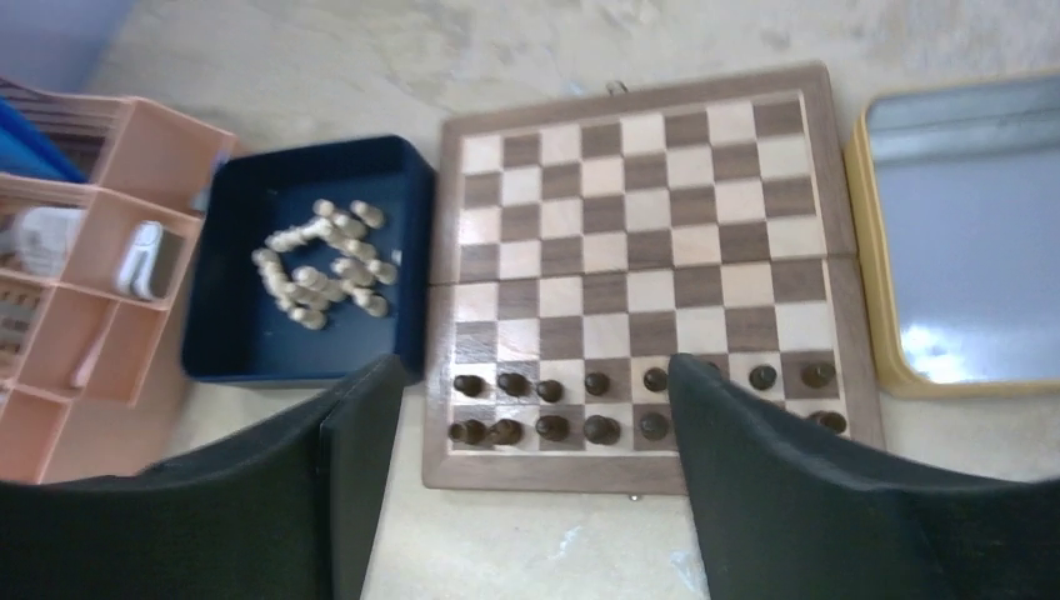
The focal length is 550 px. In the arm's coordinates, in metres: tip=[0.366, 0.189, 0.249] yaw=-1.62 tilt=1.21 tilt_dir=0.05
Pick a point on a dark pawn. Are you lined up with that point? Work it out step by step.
Dark pawn: at (601, 430)
Where the gripper would land if lowered straight down: (626, 428)
Offset right in the picture ≈ -0.014 m
Offset up in the picture ≈ -0.001 m
Picture right, in the arm's axes = (cos(yaw), sin(yaw)) = (cos(-1.62), sin(-1.62)) = (-0.049, -0.999)
Picture up, in the arm's axes = (-sin(yaw), cos(yaw)) = (0.999, -0.049)
Move = offset right * picture right + offset up * picture up = -0.014 * (-0.049, -0.999) + (-0.001) * (0.999, -0.049) = (0.000, 0.014) m
Target = tip + move = (0.366, 0.189) + (0.000, 0.014) = (0.366, 0.203) m
Distance to move = sqrt(0.000^2 + 0.014^2) = 0.014 m
Lined up (within 0.02 m)? 0.014 < 0.02, so yes
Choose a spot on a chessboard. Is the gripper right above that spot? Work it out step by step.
Chessboard: at (645, 228)
Where the gripper would land if lowered straight down: (626, 428)
Offset right in the picture ≈ 0.021 m
Offset up in the picture ≈ 0.135 m
Picture right, in the arm's axes = (cos(yaw), sin(yaw)) = (cos(-1.62), sin(-1.62)) = (-0.049, -0.999)
Picture up, in the arm's axes = (-sin(yaw), cos(yaw)) = (0.999, -0.049)
Move = offset right * picture right + offset up * picture up = 0.021 * (-0.049, -0.999) + 0.135 * (0.999, -0.049) = (0.134, -0.028) m
Target = tip + move = (0.366, 0.189) + (0.134, -0.028) = (0.500, 0.161) m
Distance to move = sqrt(0.134^2 + (-0.028)^2) = 0.137 m
Lined up (within 0.02 m)? 0.137 >= 0.02, so no
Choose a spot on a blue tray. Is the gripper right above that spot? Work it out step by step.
Blue tray: at (251, 349)
Where the gripper would land if lowered straight down: (626, 428)
Offset right in the picture ≈ -0.314 m
Offset up in the picture ≈ 0.076 m
Picture right, in the arm's axes = (cos(yaw), sin(yaw)) = (cos(-1.62), sin(-1.62)) = (-0.049, -0.999)
Picture up, in the arm's axes = (-sin(yaw), cos(yaw)) = (0.999, -0.049)
Move = offset right * picture right + offset up * picture up = -0.314 * (-0.049, -0.999) + 0.076 * (0.999, -0.049) = (0.091, 0.310) m
Target = tip + move = (0.366, 0.189) + (0.091, 0.310) = (0.457, 0.499) m
Distance to move = sqrt(0.091^2 + 0.310^2) = 0.323 m
Lined up (within 0.02 m)? 0.323 >= 0.02, so no
